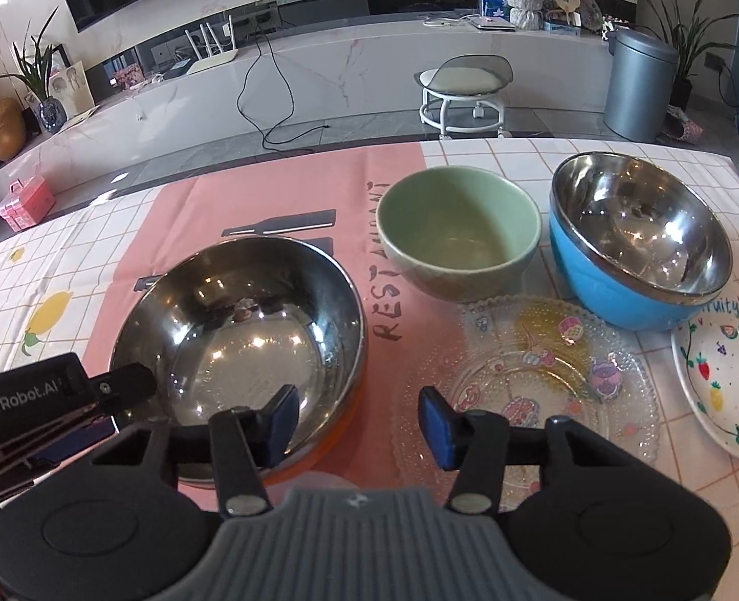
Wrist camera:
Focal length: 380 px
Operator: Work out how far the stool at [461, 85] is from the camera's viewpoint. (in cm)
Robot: 97 cm.
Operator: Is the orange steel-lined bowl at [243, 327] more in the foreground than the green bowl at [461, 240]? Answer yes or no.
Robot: Yes.
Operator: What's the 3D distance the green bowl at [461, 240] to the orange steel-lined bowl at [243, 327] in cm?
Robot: 15 cm.
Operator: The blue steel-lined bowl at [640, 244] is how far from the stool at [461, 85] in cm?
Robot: 98 cm.
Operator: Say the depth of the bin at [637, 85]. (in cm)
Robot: 91 cm.
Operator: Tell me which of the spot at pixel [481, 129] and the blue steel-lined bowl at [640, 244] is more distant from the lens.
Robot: The spot at pixel [481, 129].
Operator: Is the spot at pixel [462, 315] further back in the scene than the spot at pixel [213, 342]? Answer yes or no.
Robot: Yes.
